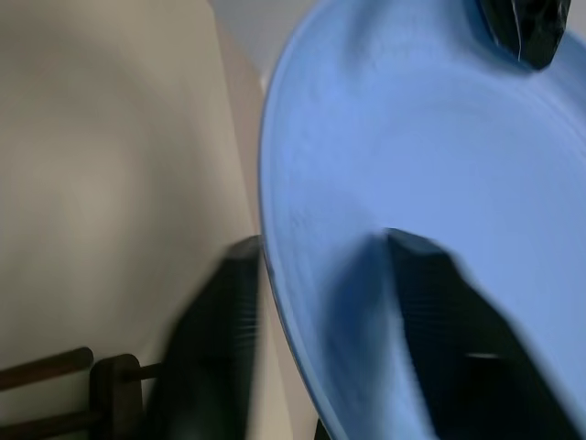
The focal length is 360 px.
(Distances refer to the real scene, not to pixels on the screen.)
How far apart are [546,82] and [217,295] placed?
17.7cm

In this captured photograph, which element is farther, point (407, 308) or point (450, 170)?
point (450, 170)

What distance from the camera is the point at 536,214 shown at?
144mm

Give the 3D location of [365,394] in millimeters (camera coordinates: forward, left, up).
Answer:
(88, -19, -43)

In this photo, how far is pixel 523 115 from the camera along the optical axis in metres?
0.16

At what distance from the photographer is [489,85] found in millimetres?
152

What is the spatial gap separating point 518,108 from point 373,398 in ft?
0.46

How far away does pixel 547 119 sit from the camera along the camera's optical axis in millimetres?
162

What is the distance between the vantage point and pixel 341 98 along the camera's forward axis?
113mm

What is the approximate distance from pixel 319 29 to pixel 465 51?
7.7 cm

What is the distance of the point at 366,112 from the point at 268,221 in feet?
0.20

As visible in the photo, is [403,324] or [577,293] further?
[577,293]

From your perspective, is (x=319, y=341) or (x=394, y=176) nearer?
(x=319, y=341)

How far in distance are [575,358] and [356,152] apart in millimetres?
107

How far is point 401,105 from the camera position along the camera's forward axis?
12.7 centimetres

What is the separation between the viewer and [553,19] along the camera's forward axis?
0.492ft

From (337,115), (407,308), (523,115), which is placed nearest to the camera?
(407,308)

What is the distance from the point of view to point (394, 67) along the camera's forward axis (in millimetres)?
128

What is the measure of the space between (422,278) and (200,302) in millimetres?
47

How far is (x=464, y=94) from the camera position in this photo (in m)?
0.14

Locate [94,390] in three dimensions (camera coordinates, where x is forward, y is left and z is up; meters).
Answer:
(0.219, 0.119, -0.105)

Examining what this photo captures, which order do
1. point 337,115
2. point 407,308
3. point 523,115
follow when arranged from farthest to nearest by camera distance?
point 523,115, point 337,115, point 407,308

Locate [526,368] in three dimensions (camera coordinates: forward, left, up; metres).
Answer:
(0.062, -0.041, -0.026)
